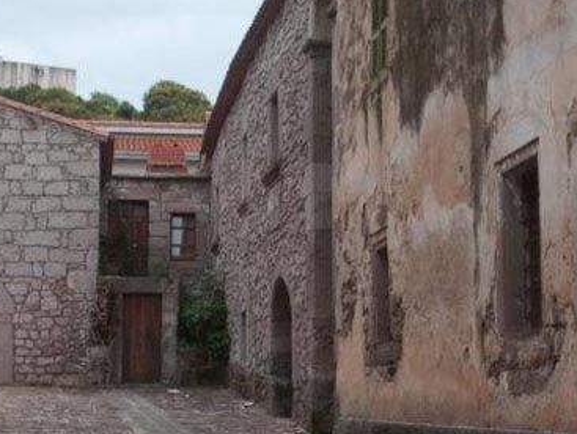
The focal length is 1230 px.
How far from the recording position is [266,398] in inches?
666

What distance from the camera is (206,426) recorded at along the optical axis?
14.8 meters

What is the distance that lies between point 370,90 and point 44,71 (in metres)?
63.1

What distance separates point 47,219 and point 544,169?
56.5 ft

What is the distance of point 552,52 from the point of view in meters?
7.19

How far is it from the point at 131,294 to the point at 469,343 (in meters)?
17.0

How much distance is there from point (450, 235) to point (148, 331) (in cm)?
1663

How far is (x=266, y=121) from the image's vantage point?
57.5ft

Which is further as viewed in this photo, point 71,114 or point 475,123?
point 71,114

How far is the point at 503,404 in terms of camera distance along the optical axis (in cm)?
782

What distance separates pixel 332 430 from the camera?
12.8m

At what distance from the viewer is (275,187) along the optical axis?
658 inches

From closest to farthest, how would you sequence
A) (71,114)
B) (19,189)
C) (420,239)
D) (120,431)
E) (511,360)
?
(511,360) < (420,239) < (120,431) < (19,189) < (71,114)

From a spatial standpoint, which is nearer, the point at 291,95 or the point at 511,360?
the point at 511,360

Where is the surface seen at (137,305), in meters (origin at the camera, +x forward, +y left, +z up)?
(25.06, 3.09, -1.82)

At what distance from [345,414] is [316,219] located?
2741 mm

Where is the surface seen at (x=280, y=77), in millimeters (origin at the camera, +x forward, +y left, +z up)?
(16454, 106, 1868)

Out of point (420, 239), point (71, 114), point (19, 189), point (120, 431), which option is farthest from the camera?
point (71, 114)

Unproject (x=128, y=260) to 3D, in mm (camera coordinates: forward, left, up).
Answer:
(26362, 3458, -932)

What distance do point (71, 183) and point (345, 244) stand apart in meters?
12.1

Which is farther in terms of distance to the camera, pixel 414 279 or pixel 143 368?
pixel 143 368

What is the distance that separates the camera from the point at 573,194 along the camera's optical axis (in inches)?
269

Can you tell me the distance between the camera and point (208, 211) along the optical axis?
2714cm
